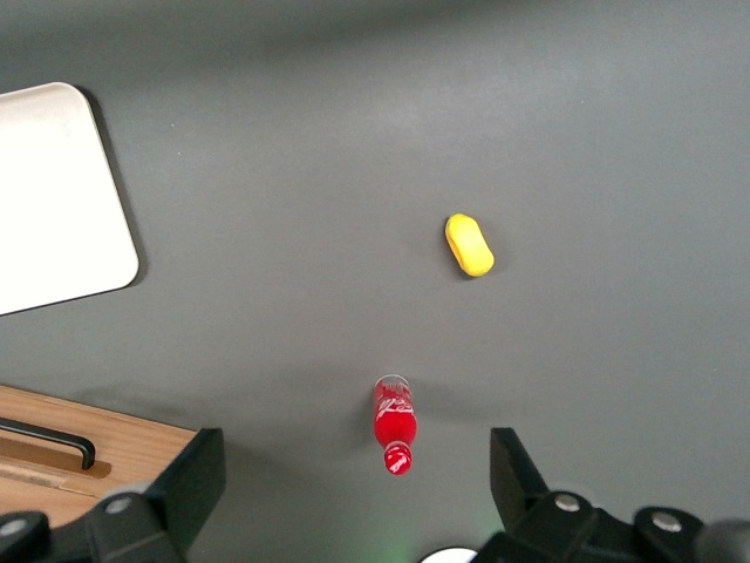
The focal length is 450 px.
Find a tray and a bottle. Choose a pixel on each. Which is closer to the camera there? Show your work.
Tray: at (59, 201), depth ≈ 59.0 cm
Bottle: at (395, 422), depth ≈ 52.1 cm
Compare the depths: 52.1 < 59.0
Answer: bottle
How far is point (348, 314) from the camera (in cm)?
62.9
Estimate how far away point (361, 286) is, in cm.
62.3
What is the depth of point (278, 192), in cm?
59.9
